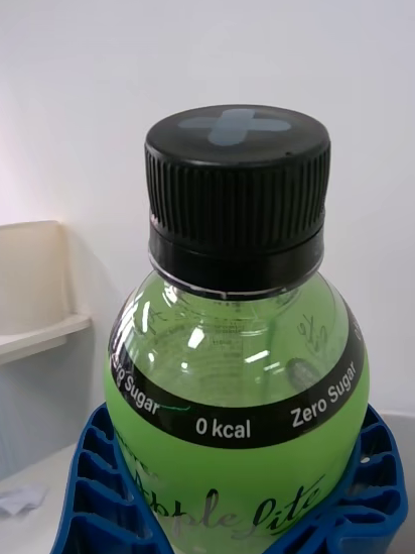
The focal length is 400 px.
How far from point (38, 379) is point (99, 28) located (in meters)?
0.976

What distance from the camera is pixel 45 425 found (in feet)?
4.103

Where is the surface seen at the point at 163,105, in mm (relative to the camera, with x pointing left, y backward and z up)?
(63, -563, 247)

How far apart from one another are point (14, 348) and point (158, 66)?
0.603 m

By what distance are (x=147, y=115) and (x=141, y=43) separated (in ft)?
0.321

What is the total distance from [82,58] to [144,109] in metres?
0.187

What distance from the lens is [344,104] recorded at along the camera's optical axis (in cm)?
38.4

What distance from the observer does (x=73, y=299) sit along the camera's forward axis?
2.967ft

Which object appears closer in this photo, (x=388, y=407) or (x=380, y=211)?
(x=380, y=211)

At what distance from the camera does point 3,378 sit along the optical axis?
1.458 metres

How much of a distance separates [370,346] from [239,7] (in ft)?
1.330

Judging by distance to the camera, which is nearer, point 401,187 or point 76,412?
point 401,187

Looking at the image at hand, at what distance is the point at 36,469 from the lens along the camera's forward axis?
0.792 m

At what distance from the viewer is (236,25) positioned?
0.450 m

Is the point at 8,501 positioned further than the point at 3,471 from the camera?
No

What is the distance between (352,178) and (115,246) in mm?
472

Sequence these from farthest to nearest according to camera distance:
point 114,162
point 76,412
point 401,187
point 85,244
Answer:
point 76,412
point 85,244
point 114,162
point 401,187

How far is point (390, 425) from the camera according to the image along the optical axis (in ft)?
1.295

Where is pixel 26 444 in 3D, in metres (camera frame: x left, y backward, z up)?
(0.662, -1.438, -0.612)

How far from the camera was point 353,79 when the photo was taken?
0.373m

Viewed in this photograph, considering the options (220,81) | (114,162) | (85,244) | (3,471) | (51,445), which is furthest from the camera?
(3,471)

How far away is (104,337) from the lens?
0.854 meters

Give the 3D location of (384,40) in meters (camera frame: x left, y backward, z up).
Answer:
(-0.159, -0.349, 0.212)
